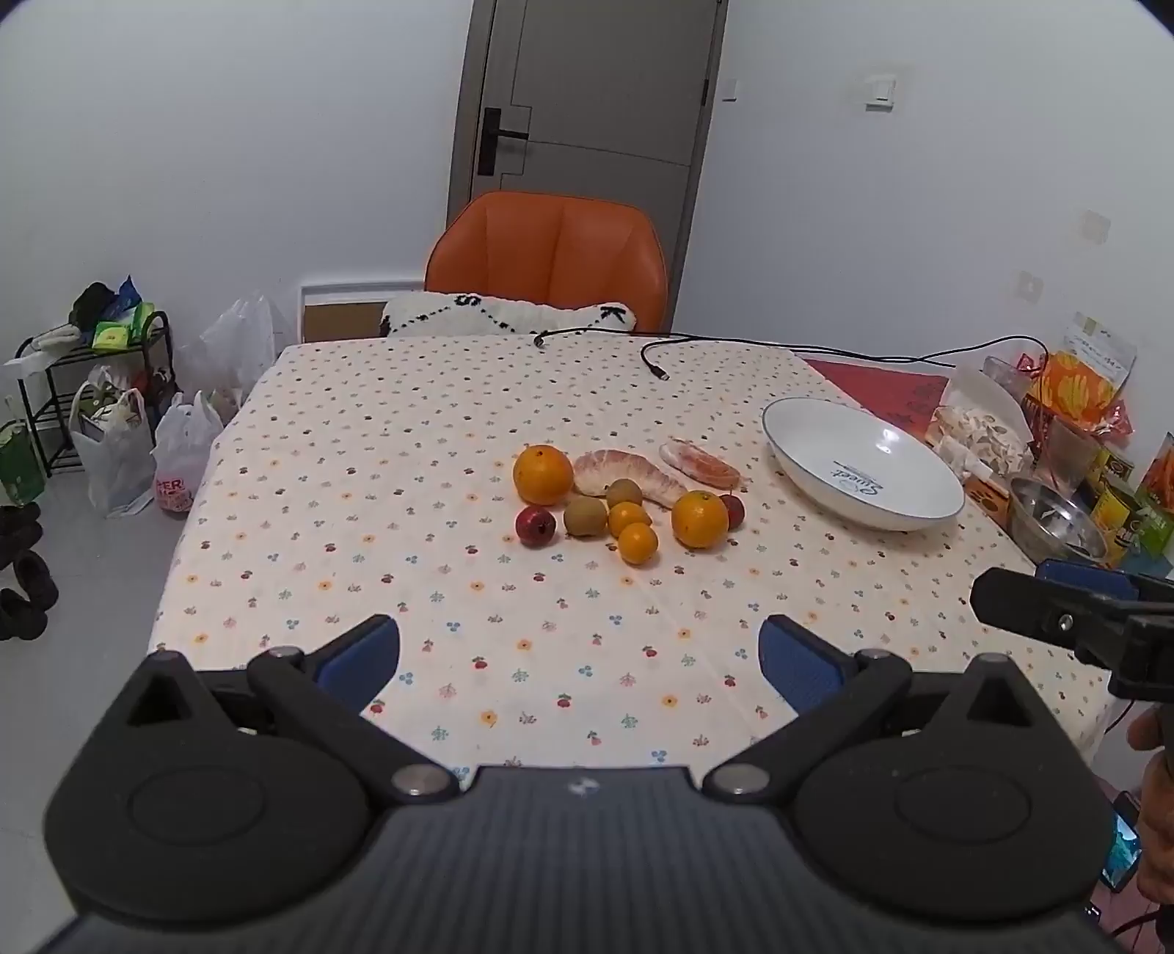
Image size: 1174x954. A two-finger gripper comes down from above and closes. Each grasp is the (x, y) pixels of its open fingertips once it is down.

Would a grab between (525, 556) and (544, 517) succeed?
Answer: Yes

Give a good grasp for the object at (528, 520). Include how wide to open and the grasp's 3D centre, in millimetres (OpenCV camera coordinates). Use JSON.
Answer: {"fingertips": [[485, 519], [580, 557]], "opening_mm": 67, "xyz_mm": [-33, 29, 339]}

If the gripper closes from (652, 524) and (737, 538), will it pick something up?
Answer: Yes

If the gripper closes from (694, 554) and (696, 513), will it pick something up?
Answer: Yes

